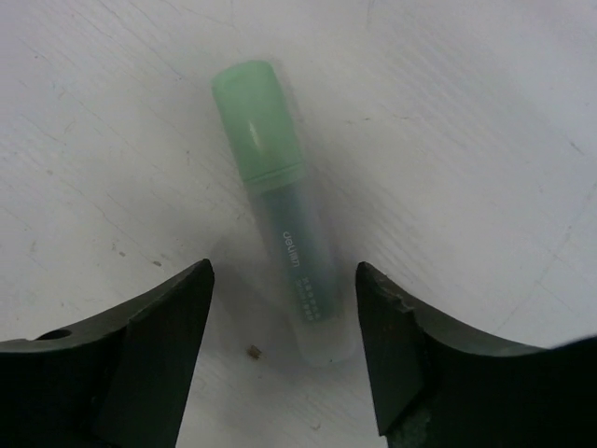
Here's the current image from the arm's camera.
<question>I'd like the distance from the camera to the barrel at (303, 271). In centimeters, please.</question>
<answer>The depth is 14.4 cm.</answer>
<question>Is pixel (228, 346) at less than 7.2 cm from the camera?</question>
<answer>No</answer>
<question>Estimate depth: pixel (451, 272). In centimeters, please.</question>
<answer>The depth is 15.1 cm.</answer>
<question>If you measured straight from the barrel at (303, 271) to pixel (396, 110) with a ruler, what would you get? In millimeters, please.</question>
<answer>Just about 73 mm.</answer>
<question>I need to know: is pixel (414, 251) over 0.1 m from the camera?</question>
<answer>Yes</answer>
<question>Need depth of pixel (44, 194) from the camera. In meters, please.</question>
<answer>That's 0.148 m.</answer>
